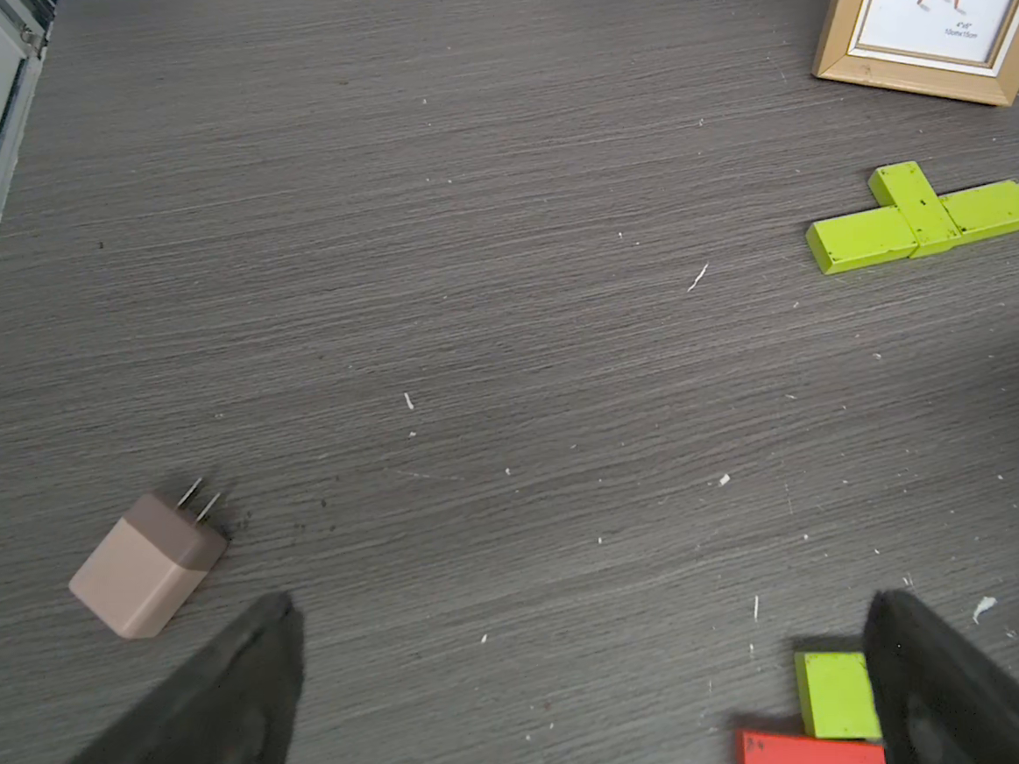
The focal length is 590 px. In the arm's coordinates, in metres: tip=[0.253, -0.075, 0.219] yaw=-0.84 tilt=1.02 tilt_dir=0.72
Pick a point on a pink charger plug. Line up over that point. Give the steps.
Pink charger plug: pixel (145, 575)
Where the gripper would land: (564, 662)
Gap right in the image ≈ -0.186 m
Gap up in the image ≈ 0.031 m
Image right, in the arm's axes = (cos(yaw), sin(yaw)) = (cos(-0.84), sin(-0.84)) = (0.667, -0.745)
Image up, in the arm's axes = (-sin(yaw), cos(yaw)) = (0.745, 0.667)
Move = gap right × image right + gap up × image up = -0.186 × (0.667, -0.745) + 0.031 × (0.745, 0.667) = (-0.101, 0.159) m
Goal = tip + move = (0.253, -0.075) + (-0.101, 0.159) = (0.152, 0.084) m
Length of the move = √((-0.101)² + 0.159²) = 0.188 m
Already lined up (within 0.02 m)? 0.188 ≥ 0.02, so no
